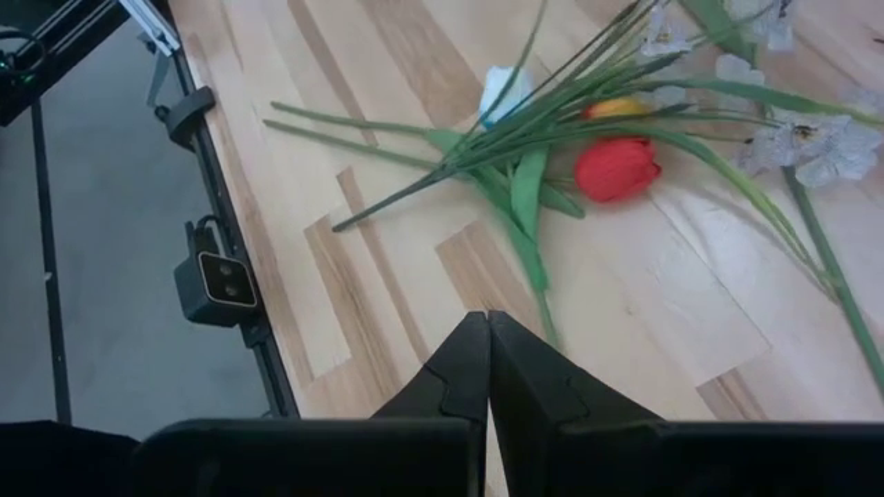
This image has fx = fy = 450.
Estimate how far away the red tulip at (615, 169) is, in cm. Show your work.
Physical span: about 3.7 cm
Endpoints: (605, 138), (625, 199)
Apparent span = sqrt((625 - 605)^2 + (199 - 138)^2) = 64 px
Depth = focal length * physical span / apparent span = 450 * 3.7 / 64 = 26.0 cm
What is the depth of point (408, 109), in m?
0.354
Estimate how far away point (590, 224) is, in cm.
28.0
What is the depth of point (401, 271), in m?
0.319
